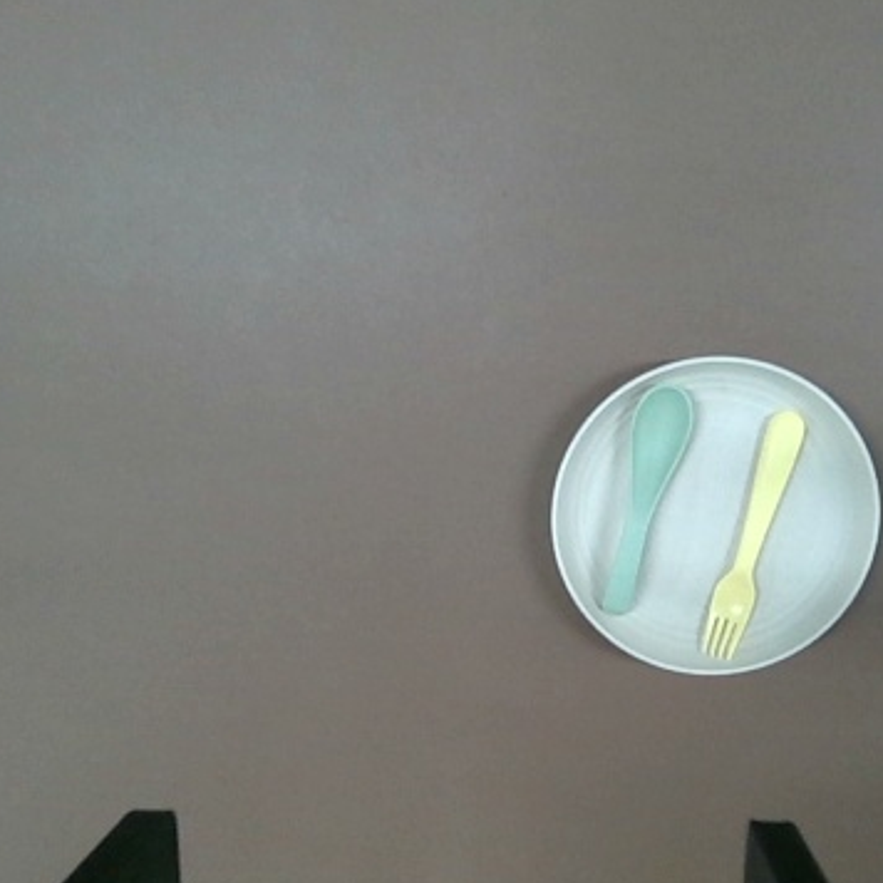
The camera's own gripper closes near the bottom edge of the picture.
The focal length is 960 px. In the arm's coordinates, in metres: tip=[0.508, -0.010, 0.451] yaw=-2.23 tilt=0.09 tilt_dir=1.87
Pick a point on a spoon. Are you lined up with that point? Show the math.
Spoon: pixel (661, 425)
Spot straight below the gripper: (543, 496)
Gap right in the image ≈ 0.073 m
Gap up in the image ≈ 0.046 m
Image right, in the arm's axes = (cos(yaw), sin(yaw)) = (cos(-2.23), sin(-2.23)) = (-0.612, -0.790)
Image up, in the arm's axes = (-sin(yaw), cos(yaw)) = (0.790, -0.612)
Move = gap right × image right + gap up × image up = 0.073 × (-0.612, -0.790) + 0.046 × (0.790, -0.612) = (-0.008, -0.086) m
Goal = tip + move = (0.508, -0.010) + (-0.008, -0.086) = (0.500, -0.096) m
Distance to move = √((-0.008)² + (-0.086)²) = 0.086 m
Lined up (within 0.02 m)? 0.086 ≥ 0.02, so no
